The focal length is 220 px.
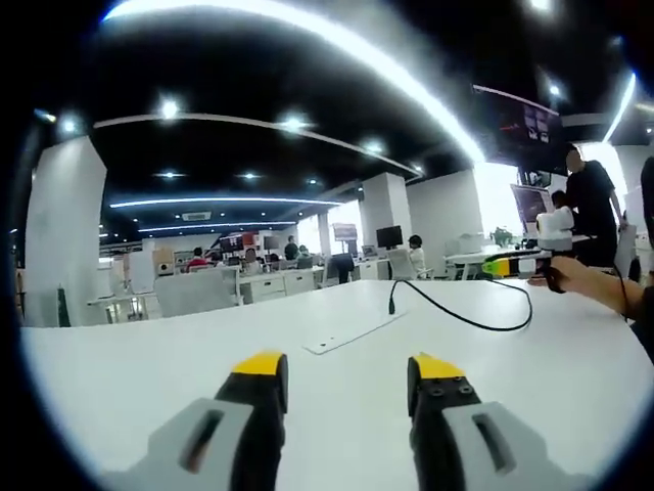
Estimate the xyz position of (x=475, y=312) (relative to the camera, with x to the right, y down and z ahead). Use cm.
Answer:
(33.0, 14.9, 44.6)

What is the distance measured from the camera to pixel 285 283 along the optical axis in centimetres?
239.9

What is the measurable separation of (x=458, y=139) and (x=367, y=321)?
4235 millimetres

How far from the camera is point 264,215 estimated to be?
19.709 ft

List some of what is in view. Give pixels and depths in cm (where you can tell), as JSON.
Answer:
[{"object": "black data cable", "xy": [478, 325]}, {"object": "flat port plate", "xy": [353, 333], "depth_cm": 45.1}, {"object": "white desk", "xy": [153, 378]}, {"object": "person", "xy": [594, 205]}]

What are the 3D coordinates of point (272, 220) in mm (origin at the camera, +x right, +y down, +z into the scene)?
(-2045, -930, 6032)

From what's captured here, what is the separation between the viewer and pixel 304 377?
28.6cm

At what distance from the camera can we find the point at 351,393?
240 millimetres

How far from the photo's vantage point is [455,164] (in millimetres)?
4418

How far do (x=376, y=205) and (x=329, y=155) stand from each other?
4.878ft

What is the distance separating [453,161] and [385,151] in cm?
175.1

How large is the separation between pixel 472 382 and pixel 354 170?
5036 millimetres

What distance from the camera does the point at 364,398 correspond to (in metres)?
0.225

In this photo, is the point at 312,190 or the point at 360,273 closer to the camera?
the point at 360,273

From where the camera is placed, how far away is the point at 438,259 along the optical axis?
5149 mm

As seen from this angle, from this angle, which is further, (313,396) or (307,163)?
(307,163)

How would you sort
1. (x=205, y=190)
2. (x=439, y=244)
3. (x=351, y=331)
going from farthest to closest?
(x=439, y=244) > (x=205, y=190) > (x=351, y=331)

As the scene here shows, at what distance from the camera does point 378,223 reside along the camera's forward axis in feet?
15.372
